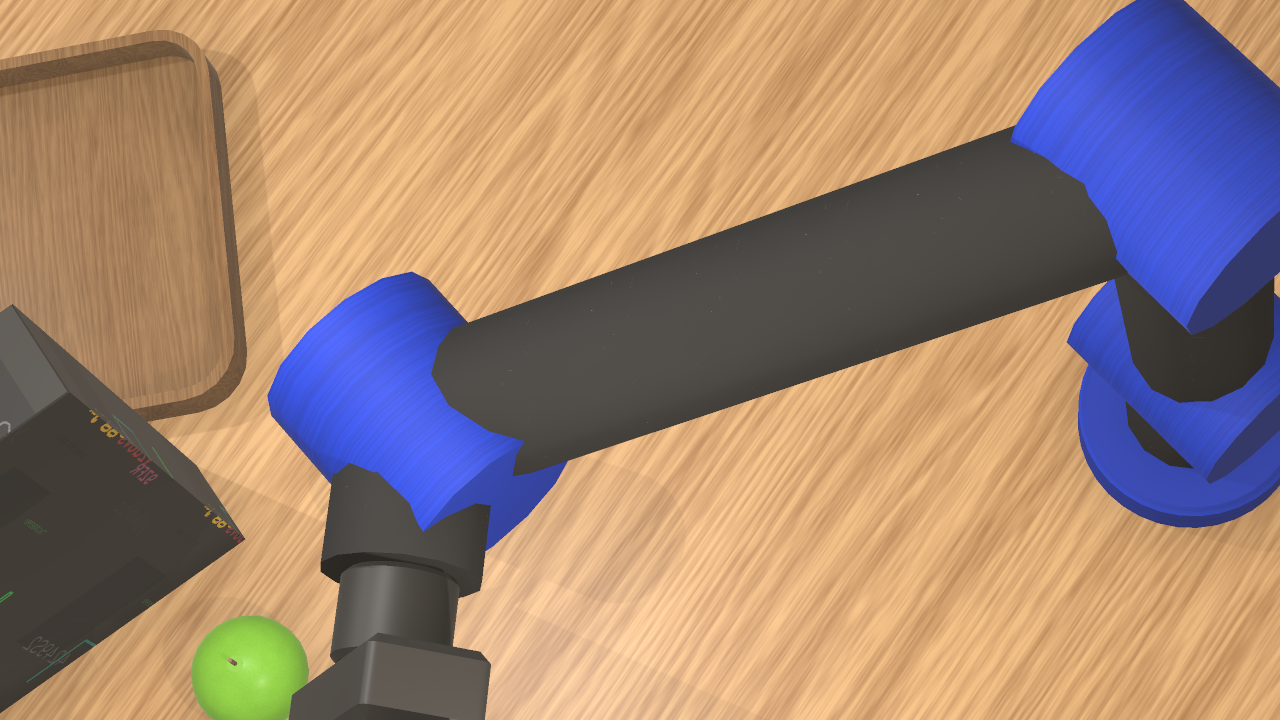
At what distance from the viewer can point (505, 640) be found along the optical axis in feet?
5.040

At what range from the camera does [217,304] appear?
1620mm

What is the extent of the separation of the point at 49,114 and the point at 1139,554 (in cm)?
71.5

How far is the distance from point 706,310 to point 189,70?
2.149 ft

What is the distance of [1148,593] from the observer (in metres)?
1.493

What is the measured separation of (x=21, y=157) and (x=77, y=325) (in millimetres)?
119

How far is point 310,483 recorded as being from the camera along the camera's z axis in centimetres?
158.1

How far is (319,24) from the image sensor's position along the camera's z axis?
1669 mm

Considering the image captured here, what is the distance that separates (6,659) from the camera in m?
1.506

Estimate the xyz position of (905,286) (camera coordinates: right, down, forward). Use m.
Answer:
(0.106, -0.029, 1.082)

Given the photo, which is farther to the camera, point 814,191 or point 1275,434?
point 814,191

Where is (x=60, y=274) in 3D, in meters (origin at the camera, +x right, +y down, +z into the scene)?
(-0.352, -0.052, 1.640)

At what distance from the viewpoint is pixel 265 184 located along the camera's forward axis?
164.2cm

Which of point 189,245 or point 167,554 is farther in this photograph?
point 189,245

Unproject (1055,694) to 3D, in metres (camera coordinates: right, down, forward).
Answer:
(0.228, 0.184, 1.484)

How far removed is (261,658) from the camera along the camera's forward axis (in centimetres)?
149.3

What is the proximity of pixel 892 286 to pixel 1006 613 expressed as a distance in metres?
0.462

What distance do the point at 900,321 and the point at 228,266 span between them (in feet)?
2.033

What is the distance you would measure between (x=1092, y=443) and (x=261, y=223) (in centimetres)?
51.7

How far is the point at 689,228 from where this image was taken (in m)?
1.595
